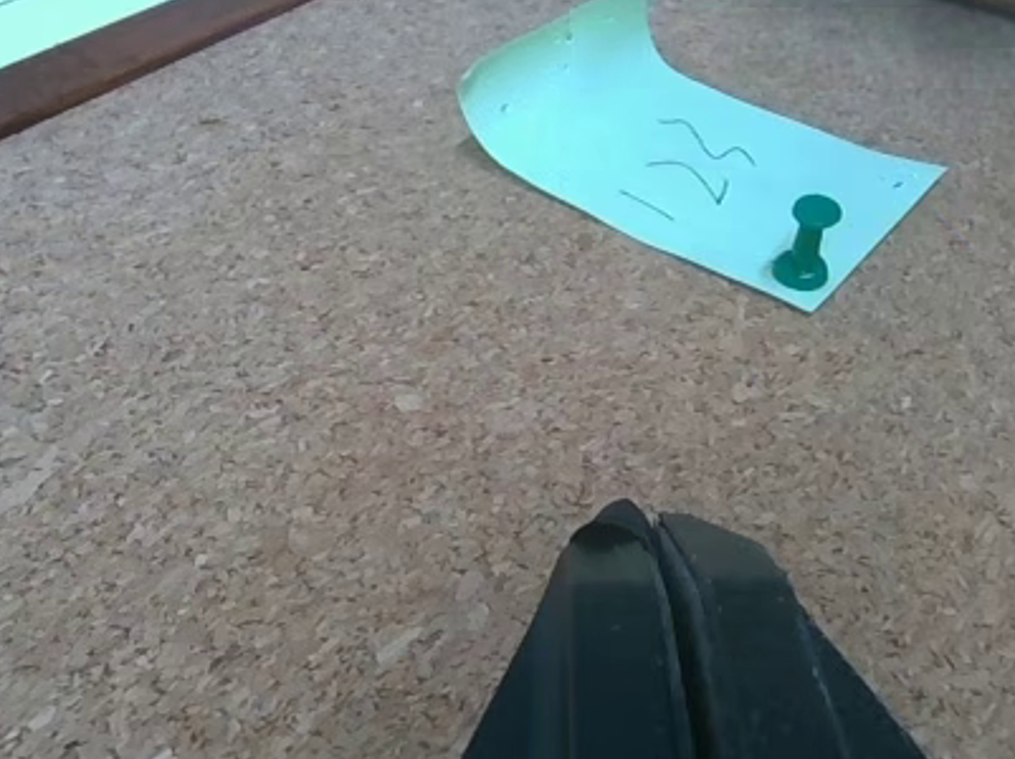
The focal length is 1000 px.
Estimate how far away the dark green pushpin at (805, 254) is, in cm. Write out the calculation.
Actual size ≈ 1.5 cm
Edge pixels: (794, 288), (825, 197)
Size in pixels = √((825 − 794)² + (288 − 197)²) = 96 px
Distance = focal length × actual size / size in pixels = 1000 × 1.5 / 96 = 15.6 cm
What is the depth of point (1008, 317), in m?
0.148
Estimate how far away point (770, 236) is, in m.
0.159
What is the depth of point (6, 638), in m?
0.101
